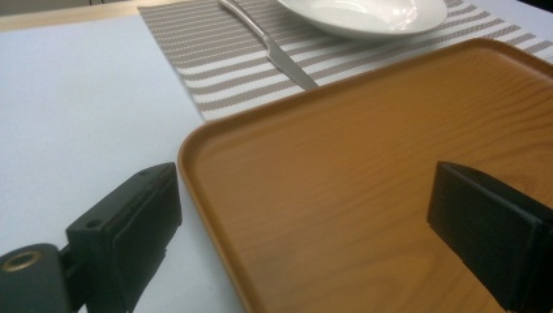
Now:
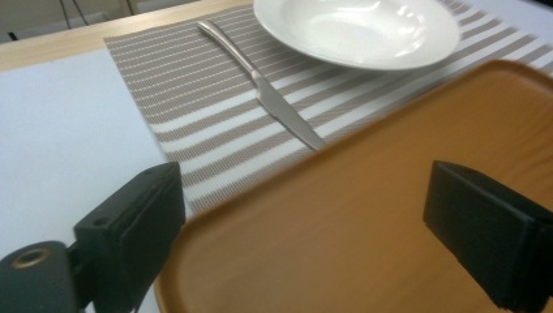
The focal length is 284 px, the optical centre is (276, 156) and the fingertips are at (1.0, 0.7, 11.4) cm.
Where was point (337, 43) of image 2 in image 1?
[338, 19]
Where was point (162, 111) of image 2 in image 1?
[186, 60]
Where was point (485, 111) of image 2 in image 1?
[466, 77]
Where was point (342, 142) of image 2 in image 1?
[336, 87]
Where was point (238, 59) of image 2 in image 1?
[252, 27]
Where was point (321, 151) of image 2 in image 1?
[313, 91]
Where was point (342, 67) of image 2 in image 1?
[341, 37]
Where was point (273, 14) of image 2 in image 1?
out of view
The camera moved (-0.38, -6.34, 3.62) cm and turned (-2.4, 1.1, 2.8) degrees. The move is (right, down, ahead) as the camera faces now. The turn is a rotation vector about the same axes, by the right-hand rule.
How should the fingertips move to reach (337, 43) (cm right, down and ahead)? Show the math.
Same point in image 1: (338, 19)
Lens distortion: small
Corrected for the turn = (338, 19) rotated by (2.4, -1.1, -2.8) degrees = (326, 2)
Parallax in y = 2 - 43 = -41 px
Pixels from centre = 2 - 156 = -154 px
Depth = (focal length * move down - pixels from centre * move ahead) / parallax = (284 * (-6.34) - (-154) * 3.62) / (-41) = (-1800.56 - (-557.48)) / (-41) = -1243.08 / (-41) = 30.3 cm
Right of the camera = (x - centre x) * depth / focal length = (337 - 276) * 30.3 / 284 = 6.5 cm
Down from the camera = (y - centre y) * depth / focal length = (43 - 156) * 30.3 / 284 = -12.1 cm
Offset = (right, down, depth) - fingertips = (6.5, -12.1, 30.3) - (1.0, 0.7, 11.4) = (5.5, -12.8, 18.9) cm
Between the fingers? no
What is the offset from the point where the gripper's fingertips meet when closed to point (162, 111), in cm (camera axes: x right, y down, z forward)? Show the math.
Same point in image 1: (186, 60)
Lens distortion: small
Corrected for the turn = (186, 60) rotated by (2.4, -1.1, -2.8) degrees = (174, 51)
Parallax in y = 51 - 111 = -60 px
Pixels from centre = 51 - 156 = -105 px
Depth = (focal length * move down - pixels from centre * move ahead) / parallax = (284 * (-6.34) - (-105) * 3.62) / (-60) = (-1800.56 - (-380.1)) / (-60) = -1420.46 / (-60) = 23.7 cm
Right of the camera = (x - centre x) * depth / focal length = (162 - 276) * 23.7 / 284 = -9.5 cm
Down from the camera = (y - centre y) * depth / focal length = (111 - 156) * 23.7 / 284 = -3.8 cm
Offset = (right, down, depth) - fingertips = (-9.5, -3.8, 23.7) - (1.0, 0.7, 11.4) = (-10.5, -4.5, 12.3) cm
Between the fingers? no
